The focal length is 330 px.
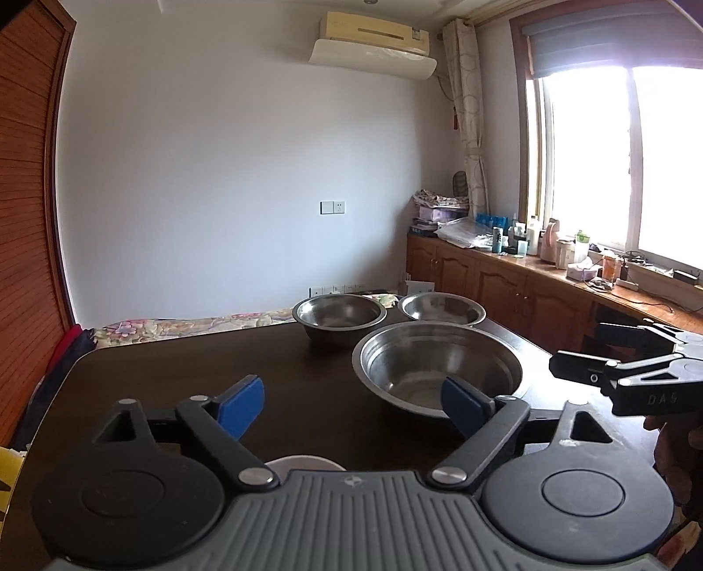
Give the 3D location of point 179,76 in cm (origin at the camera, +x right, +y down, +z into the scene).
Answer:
(-112.3, -146.7, 148.4)

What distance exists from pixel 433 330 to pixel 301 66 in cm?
215.4

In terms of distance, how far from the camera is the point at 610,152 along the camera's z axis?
48.47 inches

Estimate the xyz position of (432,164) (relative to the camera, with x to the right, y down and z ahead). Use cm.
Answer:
(58.0, -106.1, 226.5)

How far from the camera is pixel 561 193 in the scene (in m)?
1.623

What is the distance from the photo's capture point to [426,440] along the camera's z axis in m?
0.279

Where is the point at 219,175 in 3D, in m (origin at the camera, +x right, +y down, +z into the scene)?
(-0.855, -0.814, 1.824)

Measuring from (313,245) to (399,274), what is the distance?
2.324 ft

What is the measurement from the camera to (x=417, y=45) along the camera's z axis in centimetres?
173.8

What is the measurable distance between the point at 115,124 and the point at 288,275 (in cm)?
163.7

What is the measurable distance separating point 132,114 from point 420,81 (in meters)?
2.031

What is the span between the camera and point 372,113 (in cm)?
200.2

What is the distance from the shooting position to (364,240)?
229.5 centimetres

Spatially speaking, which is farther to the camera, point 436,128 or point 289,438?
point 436,128

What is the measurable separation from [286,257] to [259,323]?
0.878m

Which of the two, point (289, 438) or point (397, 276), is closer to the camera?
point (289, 438)

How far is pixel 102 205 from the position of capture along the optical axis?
158.1cm

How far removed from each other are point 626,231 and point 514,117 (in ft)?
3.224

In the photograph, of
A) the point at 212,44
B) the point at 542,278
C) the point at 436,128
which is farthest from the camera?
the point at 436,128

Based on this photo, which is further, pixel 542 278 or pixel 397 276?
pixel 397 276

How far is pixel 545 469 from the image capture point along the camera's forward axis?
2.17 inches

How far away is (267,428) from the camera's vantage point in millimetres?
290

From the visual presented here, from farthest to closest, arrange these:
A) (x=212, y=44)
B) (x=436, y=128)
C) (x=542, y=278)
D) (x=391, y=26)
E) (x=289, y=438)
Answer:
(x=436, y=128)
(x=391, y=26)
(x=212, y=44)
(x=542, y=278)
(x=289, y=438)
